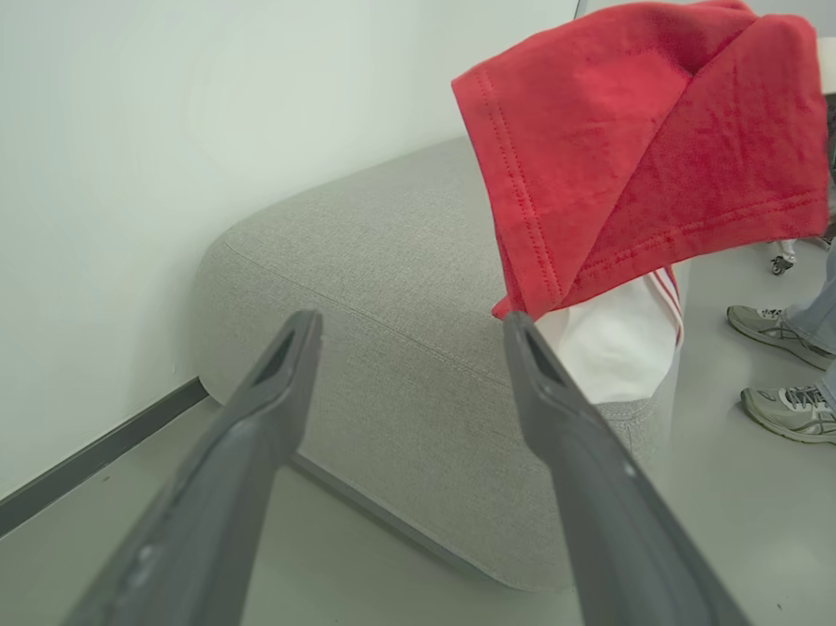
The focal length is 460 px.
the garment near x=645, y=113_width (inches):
5.8
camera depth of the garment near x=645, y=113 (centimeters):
21.0
